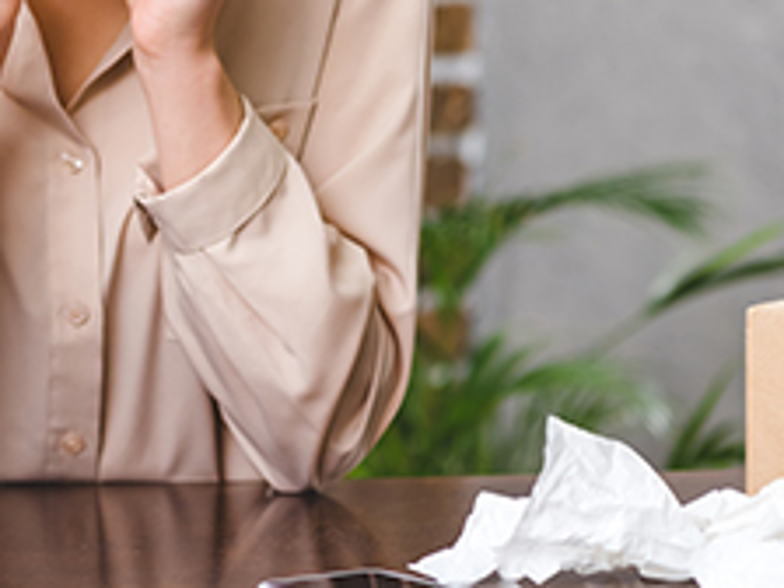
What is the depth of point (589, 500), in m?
0.955
